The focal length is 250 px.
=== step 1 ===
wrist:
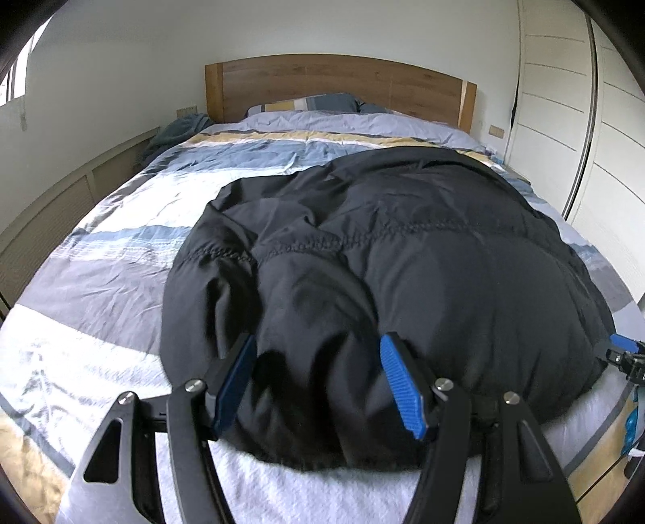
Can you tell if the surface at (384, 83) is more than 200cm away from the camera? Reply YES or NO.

NO.

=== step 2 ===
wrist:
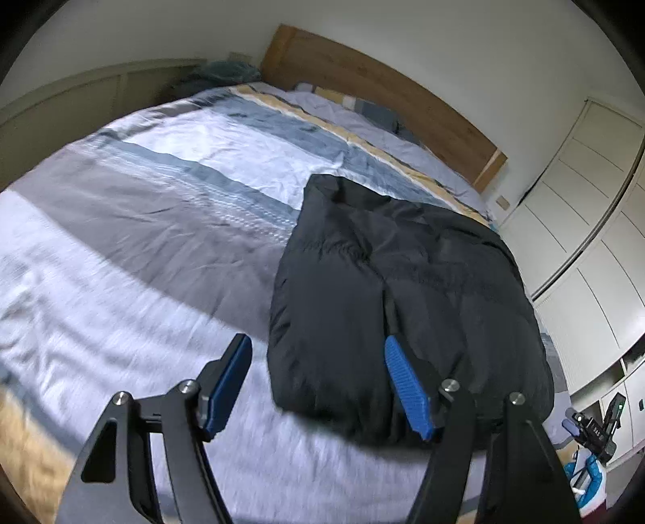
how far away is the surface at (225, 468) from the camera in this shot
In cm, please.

13.1

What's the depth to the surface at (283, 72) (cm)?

111.4

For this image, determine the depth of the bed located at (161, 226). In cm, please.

25.3

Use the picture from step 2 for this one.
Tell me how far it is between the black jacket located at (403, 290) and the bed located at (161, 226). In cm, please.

27.3

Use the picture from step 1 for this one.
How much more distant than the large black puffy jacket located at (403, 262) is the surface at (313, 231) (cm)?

3.3

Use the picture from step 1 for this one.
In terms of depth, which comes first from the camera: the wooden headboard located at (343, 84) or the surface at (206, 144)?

surface at (206, 144)

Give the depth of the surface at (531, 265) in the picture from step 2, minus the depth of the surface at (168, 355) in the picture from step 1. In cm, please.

121.5

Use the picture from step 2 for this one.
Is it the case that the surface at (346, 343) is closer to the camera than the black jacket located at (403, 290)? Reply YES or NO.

YES.

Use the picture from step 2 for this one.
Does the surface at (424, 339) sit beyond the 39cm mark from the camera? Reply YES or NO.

NO.

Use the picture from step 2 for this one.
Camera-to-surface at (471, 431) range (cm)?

4.8

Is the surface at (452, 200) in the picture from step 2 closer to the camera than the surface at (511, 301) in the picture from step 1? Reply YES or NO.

NO.

